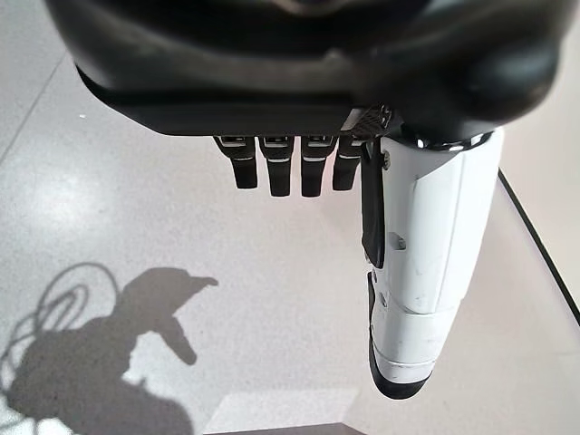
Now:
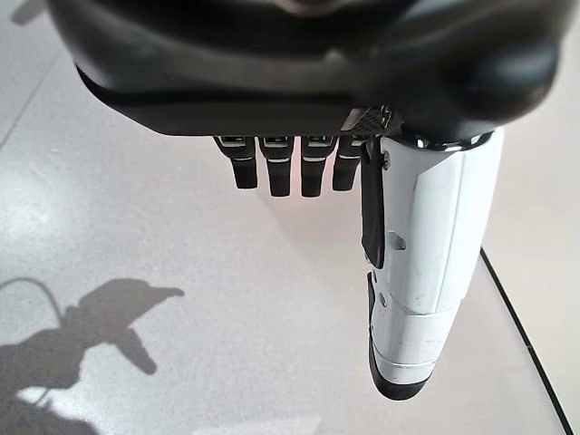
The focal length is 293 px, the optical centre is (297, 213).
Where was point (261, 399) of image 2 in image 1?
[295, 367]
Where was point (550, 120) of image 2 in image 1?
out of view
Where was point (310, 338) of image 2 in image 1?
[344, 310]
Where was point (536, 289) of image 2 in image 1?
out of view
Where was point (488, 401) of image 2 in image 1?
[540, 386]
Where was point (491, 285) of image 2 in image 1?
[540, 264]
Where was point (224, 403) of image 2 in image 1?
[257, 370]
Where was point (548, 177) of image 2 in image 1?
out of view
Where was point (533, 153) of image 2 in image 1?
out of view
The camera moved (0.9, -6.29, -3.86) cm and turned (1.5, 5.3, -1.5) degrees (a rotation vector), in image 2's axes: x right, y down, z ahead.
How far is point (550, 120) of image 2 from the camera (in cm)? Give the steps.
Same point in image 1: out of view, so can't triangulate
Depth by eye ~ 136.0 cm
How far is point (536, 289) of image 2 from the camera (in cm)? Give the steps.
Same point in image 1: out of view, so can't triangulate
Depth by eye ~ 139.8 cm
